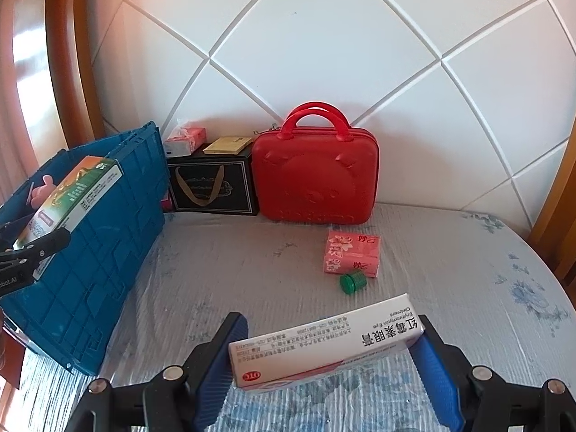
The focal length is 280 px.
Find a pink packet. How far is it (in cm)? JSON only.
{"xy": [353, 252], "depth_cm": 58.3}
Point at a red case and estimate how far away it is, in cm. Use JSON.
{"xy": [315, 179], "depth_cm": 61.2}
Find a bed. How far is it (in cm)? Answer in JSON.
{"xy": [462, 265], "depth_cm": 62.6}
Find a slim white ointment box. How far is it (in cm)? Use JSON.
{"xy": [326, 346], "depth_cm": 9.1}
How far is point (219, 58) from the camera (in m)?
0.575
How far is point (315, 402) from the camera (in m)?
0.398
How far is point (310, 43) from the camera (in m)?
0.545
